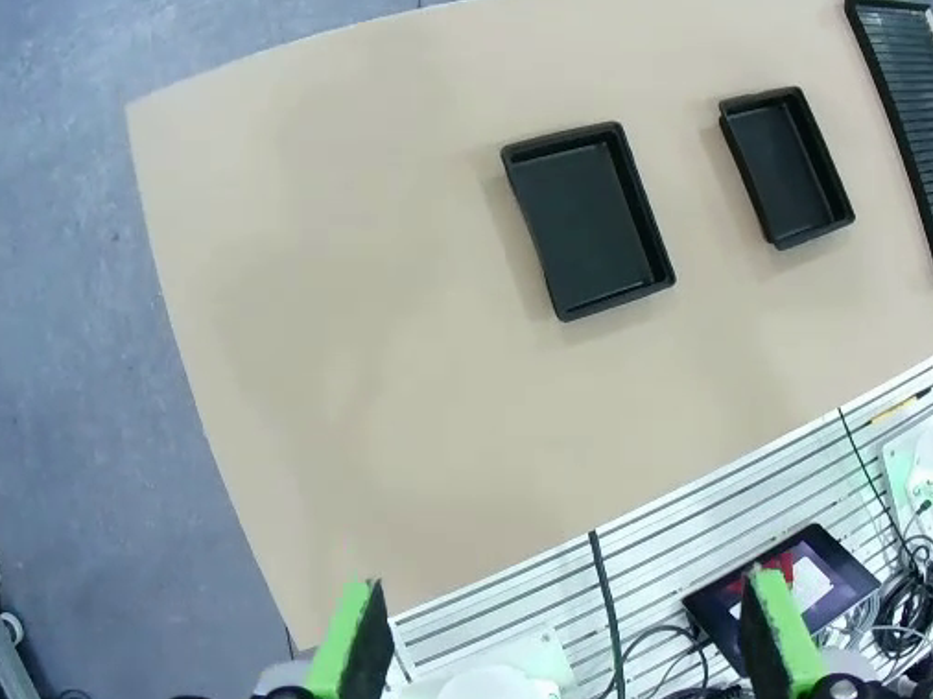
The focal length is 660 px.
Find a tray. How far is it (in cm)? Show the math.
Position in the image: (574, 177)
Edges: (559, 133), (619, 305)
Size in the image = √((619 - 559)² + (305 - 133)²) = 182 px
Actual size ≈ 19.3 cm
Depth = focal length · actual size / size in the image = 660 · 19.3 / 182 = 70.0 cm
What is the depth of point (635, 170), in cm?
68.6
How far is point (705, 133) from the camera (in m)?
0.744
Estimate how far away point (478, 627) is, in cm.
77.5
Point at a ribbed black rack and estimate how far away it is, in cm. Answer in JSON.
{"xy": [893, 30], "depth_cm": 82.9}
